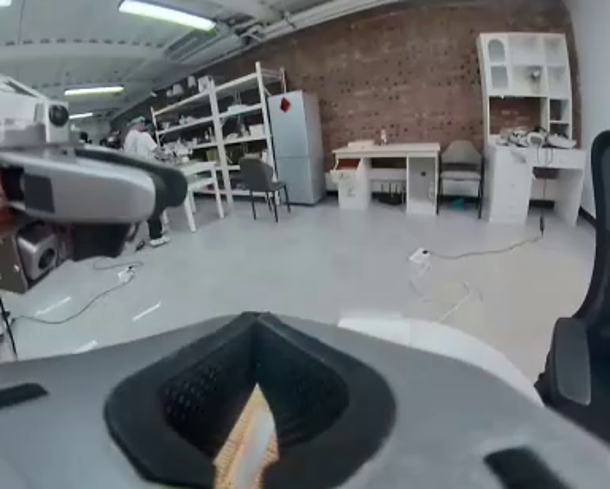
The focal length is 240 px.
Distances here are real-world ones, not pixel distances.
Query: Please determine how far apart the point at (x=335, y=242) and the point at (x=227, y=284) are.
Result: Roughly 1.12 m in a straight line.
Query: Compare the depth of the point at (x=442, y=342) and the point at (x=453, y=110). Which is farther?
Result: The point at (x=453, y=110) is farther.
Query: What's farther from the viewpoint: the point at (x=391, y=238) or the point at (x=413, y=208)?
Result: I'd go with the point at (x=413, y=208).
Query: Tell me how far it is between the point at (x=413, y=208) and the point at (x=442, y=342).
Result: About 2.66 m, straight-line.
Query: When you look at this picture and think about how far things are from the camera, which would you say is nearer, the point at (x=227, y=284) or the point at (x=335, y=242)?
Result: The point at (x=227, y=284) is in front.
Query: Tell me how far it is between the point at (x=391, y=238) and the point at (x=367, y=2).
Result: Approximately 2.75 m.
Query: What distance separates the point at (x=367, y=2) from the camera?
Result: I'd estimate 1.96 m.
